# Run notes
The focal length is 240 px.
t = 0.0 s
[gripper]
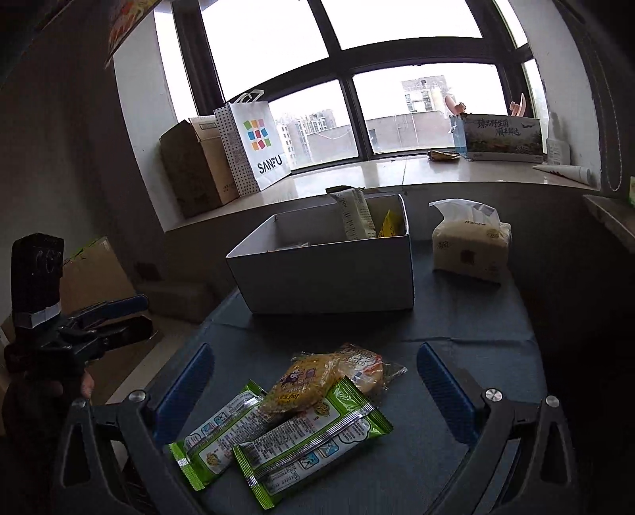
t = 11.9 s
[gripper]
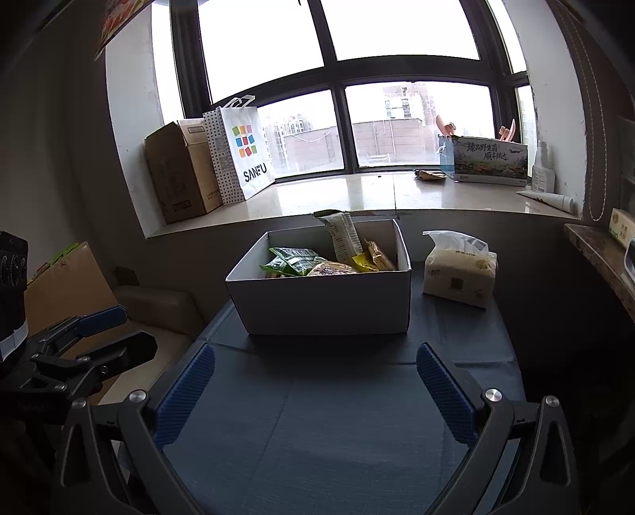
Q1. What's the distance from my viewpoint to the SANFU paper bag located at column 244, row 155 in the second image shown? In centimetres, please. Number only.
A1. 89

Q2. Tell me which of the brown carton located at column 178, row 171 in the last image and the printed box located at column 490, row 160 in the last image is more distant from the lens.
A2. brown carton

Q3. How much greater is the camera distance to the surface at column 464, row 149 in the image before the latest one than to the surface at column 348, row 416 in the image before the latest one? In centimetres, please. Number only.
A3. 40

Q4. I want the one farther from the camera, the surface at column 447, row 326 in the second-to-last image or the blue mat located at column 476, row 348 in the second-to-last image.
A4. surface at column 447, row 326 in the second-to-last image

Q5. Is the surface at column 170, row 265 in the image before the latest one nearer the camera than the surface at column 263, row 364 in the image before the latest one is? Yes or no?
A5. No.

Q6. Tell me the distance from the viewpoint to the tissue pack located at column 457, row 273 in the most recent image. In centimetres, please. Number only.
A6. 37

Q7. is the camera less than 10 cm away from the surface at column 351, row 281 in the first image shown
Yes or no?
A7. No.

